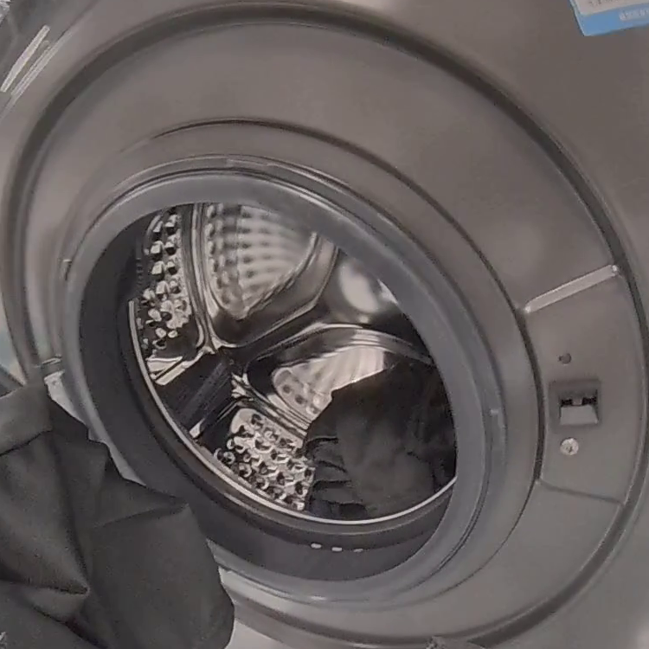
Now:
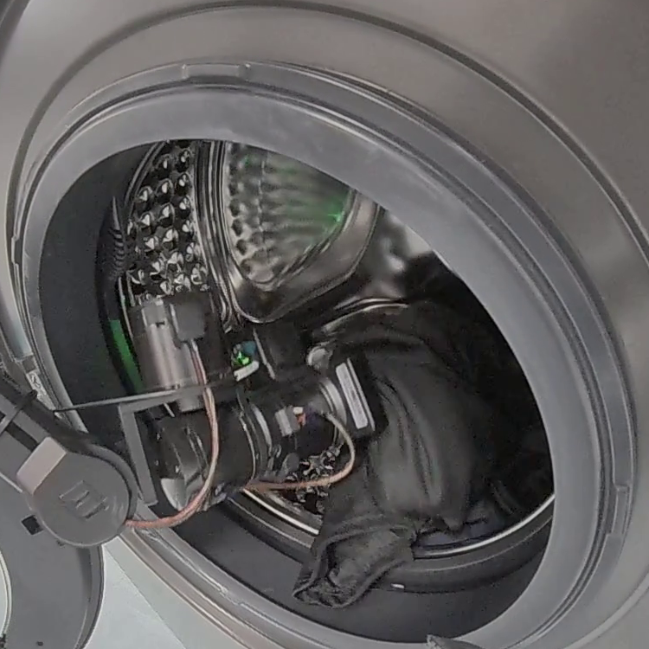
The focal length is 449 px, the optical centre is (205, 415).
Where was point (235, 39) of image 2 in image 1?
[253, 142]
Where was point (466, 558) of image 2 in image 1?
[409, 513]
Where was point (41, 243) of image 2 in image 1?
[84, 264]
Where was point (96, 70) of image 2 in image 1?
[150, 145]
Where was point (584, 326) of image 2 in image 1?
[454, 312]
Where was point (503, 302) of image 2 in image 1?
[406, 301]
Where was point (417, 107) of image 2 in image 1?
[357, 192]
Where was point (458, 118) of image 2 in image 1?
[379, 198]
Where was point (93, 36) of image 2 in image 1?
[151, 122]
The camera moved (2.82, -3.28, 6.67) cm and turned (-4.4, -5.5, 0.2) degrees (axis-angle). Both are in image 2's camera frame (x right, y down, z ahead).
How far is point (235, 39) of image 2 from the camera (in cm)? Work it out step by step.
In image 1: (253, 142)
Lens distortion: too large to triangulate
Depth: about 9.4 cm
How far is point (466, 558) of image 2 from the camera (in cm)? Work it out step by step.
In image 1: (409, 513)
Lens distortion: too large to triangulate
Depth: about 22.0 cm
